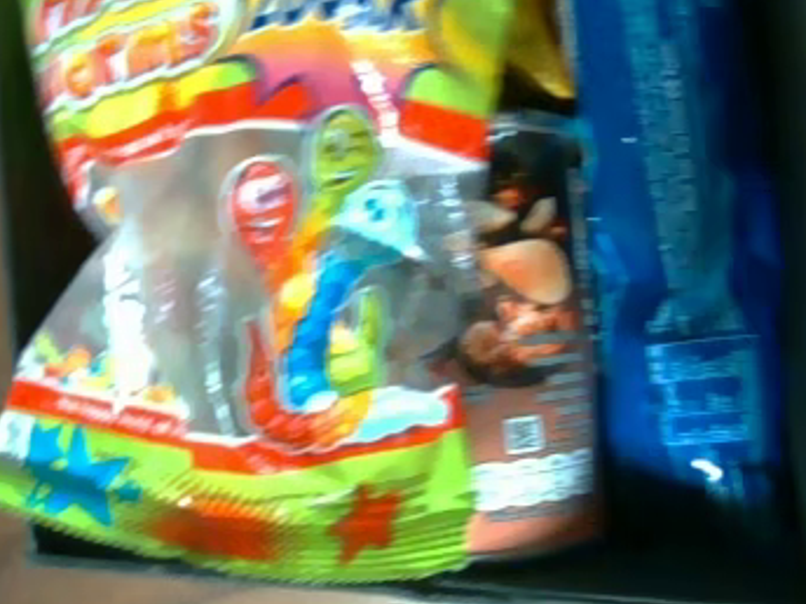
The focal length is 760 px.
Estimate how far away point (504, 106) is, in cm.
16.3
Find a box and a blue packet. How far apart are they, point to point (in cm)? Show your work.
Box: pixel (666, 567), depth ~ 16.2 cm
Blue packet: pixel (687, 272), depth ~ 16.8 cm
Gap in the image plane ~ 6.4 cm
Depth gap = 16.8 - 16.2 = 0.6 cm
Straight-line distance = sqrt(gap in the image plane**2 + depth gap**2) = sqrt(6.4**2 + 0.6**2) = 6.4 cm
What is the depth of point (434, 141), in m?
0.156
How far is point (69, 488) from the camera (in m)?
0.192
